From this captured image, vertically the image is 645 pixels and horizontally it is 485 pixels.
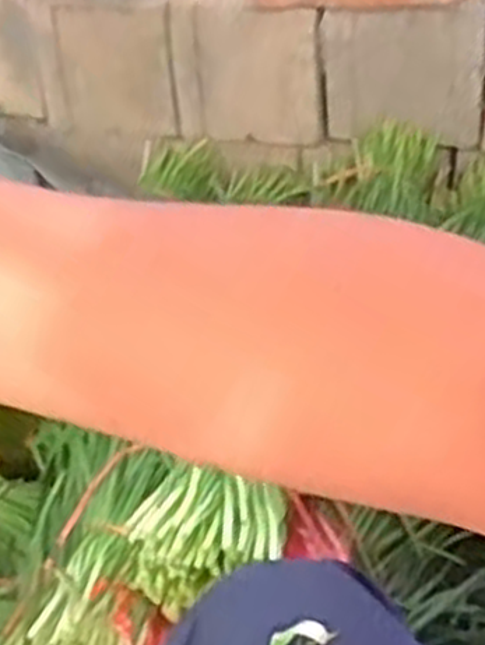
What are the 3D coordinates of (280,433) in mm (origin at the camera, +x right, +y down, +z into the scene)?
(10, 30, 287)

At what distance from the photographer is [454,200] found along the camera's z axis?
1327 mm

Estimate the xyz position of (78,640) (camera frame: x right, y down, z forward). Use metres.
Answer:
(-0.115, 0.223, 0.729)

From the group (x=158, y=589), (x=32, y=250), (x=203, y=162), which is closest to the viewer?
(x=32, y=250)

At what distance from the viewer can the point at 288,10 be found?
1.28 meters

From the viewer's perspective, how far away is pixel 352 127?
1.37 m

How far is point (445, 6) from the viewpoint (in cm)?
123.7

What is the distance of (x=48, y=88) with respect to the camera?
4.837ft

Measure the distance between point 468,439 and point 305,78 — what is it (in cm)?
111.0

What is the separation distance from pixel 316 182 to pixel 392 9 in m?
0.23

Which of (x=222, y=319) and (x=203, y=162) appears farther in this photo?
(x=203, y=162)

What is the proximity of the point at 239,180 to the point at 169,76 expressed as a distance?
17.3 cm

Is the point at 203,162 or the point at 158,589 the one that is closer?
the point at 158,589

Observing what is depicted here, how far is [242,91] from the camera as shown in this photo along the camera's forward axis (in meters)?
1.38

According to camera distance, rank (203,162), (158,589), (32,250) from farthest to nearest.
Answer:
(203,162) → (158,589) → (32,250)

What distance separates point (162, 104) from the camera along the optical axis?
1.43 m

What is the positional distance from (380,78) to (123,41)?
341 millimetres

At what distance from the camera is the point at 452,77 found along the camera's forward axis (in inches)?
50.93

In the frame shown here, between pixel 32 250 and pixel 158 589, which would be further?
pixel 158 589

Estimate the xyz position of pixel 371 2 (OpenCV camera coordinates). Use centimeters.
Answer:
(14.9, -37.5, 124.9)

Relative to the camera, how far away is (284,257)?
0.930ft

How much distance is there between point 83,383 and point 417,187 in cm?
106.6

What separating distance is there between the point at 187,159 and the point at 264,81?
154 millimetres
